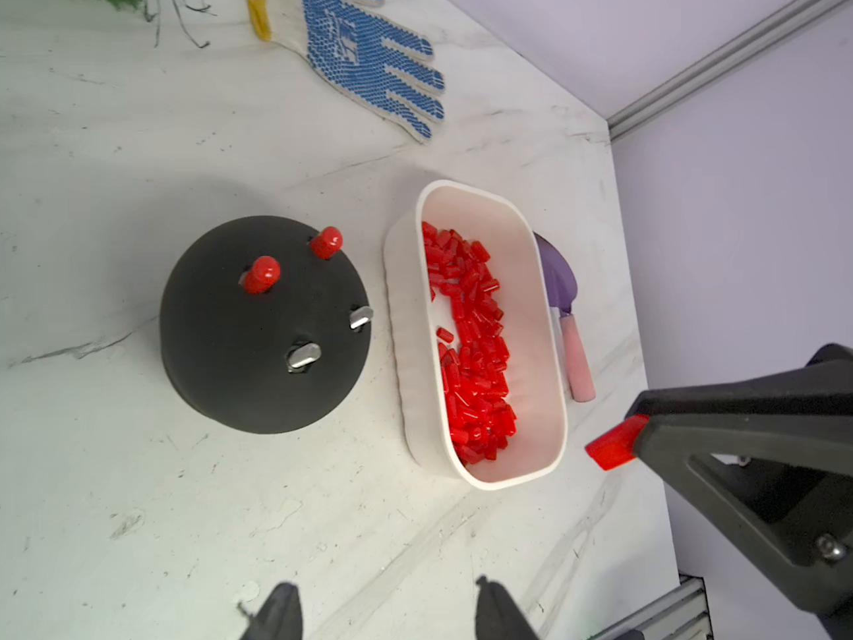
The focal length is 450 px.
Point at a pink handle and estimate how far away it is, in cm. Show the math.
Pixel: (575, 357)
Edge pixels: (564, 314), (586, 401)
Span in pixels = sqrt((586 - 564)^2 + (401 - 314)^2) = 90 px
True span ≈ 10.3 cm
Depth = focal length * true span / span in pixels = 450 * 10.3 / 90 = 51.5 cm
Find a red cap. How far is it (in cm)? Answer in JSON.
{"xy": [611, 451], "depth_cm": 15.9}
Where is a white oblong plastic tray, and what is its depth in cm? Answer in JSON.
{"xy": [453, 206], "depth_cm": 41.8}
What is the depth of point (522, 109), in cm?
60.8
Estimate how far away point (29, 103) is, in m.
0.263
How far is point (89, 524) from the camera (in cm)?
24.6
